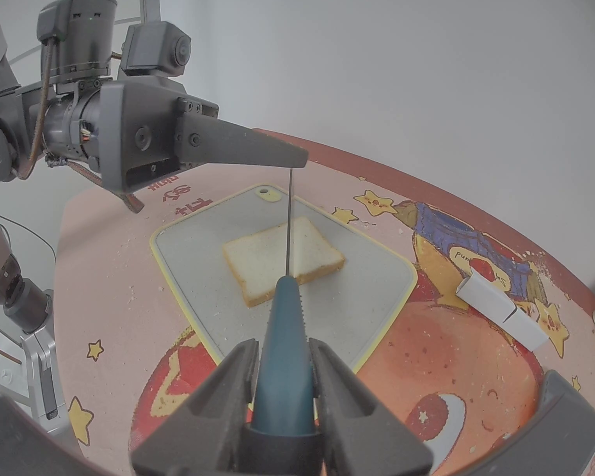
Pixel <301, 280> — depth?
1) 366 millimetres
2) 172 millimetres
2
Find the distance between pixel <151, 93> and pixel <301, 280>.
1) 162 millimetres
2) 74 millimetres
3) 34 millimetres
1
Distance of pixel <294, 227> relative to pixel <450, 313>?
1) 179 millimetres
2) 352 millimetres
1
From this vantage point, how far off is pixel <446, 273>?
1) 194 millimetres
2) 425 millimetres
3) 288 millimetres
1
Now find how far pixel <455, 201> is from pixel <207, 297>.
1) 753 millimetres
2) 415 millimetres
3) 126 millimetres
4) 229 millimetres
2
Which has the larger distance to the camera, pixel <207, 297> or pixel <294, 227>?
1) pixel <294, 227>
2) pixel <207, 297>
1
